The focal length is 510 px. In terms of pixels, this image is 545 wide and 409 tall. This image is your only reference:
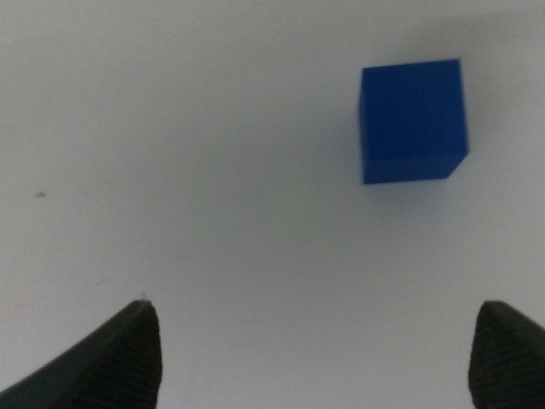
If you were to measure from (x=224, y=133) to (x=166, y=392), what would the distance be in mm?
158

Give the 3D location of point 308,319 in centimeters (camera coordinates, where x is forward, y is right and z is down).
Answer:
(30.0, 2.1, 6.7)

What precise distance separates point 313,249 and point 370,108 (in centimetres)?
9.3

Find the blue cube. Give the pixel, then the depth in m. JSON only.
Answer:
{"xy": [412, 122], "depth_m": 0.253}

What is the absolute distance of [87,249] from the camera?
0.32 m

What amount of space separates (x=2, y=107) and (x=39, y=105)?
0.98 inches

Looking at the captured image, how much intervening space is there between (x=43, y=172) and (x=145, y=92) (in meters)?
0.08

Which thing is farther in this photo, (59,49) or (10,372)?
(59,49)

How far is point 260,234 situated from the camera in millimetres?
311

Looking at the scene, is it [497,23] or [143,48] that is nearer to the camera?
[497,23]

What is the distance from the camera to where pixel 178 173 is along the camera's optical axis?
1.057 ft

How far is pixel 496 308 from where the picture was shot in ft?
0.36

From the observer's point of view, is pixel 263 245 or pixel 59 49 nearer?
pixel 263 245

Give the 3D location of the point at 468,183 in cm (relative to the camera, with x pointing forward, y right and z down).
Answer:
(30.3, 11.6, -1.2)

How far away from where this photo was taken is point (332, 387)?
29.3cm

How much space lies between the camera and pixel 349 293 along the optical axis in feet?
0.98

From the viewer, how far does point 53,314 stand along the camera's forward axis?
31.4cm

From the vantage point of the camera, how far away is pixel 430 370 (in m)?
0.29
